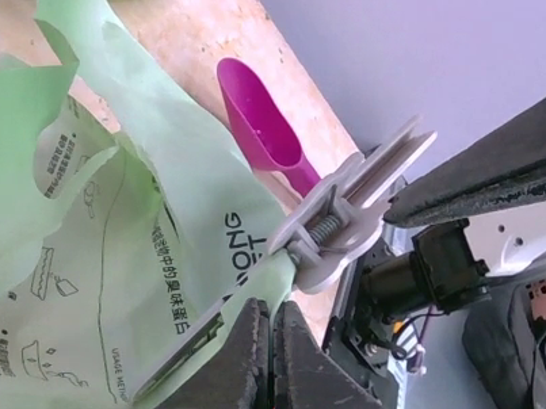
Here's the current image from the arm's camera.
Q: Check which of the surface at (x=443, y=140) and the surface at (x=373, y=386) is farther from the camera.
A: Between the surface at (x=443, y=140) and the surface at (x=373, y=386), the more distant from the lens is the surface at (x=443, y=140).
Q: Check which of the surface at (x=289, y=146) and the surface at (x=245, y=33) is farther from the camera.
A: Between the surface at (x=289, y=146) and the surface at (x=245, y=33), the more distant from the lens is the surface at (x=245, y=33).
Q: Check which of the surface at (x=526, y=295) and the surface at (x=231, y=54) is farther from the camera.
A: Between the surface at (x=526, y=295) and the surface at (x=231, y=54), the more distant from the lens is the surface at (x=526, y=295).
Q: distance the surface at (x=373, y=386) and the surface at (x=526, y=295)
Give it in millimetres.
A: The Euclidean distance from the surface at (x=373, y=386) to the surface at (x=526, y=295) measures 430 mm.
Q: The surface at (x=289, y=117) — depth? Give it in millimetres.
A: The camera's distance to the surface at (x=289, y=117) comes out to 683 mm.
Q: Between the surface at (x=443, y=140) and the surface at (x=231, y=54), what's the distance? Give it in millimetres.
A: Straight-line distance, the surface at (x=443, y=140) to the surface at (x=231, y=54): 390 mm.
